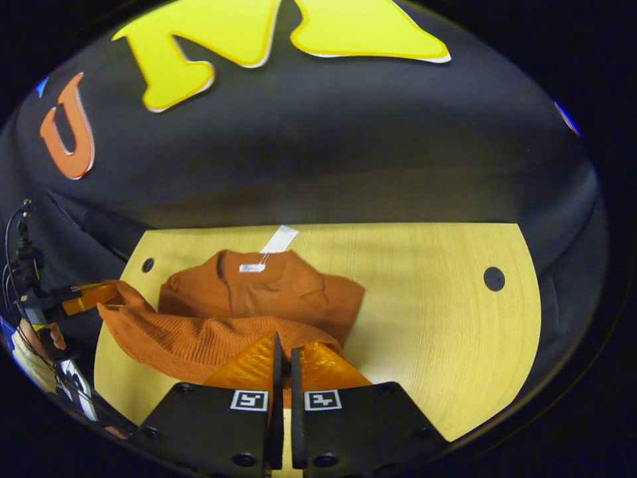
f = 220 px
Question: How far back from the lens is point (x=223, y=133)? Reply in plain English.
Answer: 21.0 cm, roughly.

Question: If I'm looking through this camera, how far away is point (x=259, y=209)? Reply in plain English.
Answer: Depth: 40.6 cm.

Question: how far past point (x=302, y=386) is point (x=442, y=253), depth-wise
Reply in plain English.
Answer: 30.6 cm behind.

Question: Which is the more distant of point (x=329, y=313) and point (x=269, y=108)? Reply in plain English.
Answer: Point (x=329, y=313) is further away.

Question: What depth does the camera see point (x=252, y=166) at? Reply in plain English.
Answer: Roughly 27.4 cm.

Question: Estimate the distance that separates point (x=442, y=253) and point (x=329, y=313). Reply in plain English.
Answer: Around 26.1 cm, point to point.

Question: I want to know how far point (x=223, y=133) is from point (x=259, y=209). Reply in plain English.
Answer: Just about 21.1 cm.

